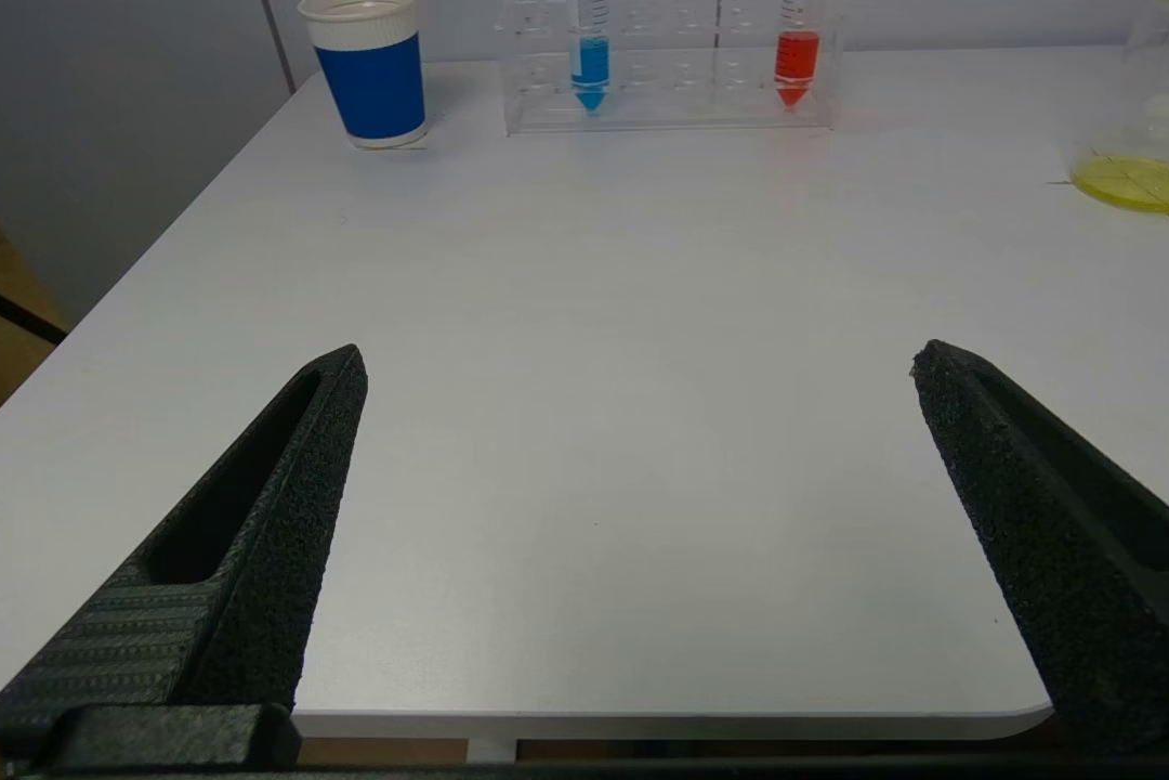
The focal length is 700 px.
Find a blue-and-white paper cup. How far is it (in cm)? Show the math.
Location: (367, 41)
Edge pixels: (326, 75), (421, 67)
Span in the image = √((421 − 326)² + (75 − 67)²) = 95 px
Actual span ≈ 6.4 cm
Distance = focal length × actual span / span in the image = 700 × 6.4 / 95 = 47.2 cm
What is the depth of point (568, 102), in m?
0.515
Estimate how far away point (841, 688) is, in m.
0.207
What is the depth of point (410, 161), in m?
0.484
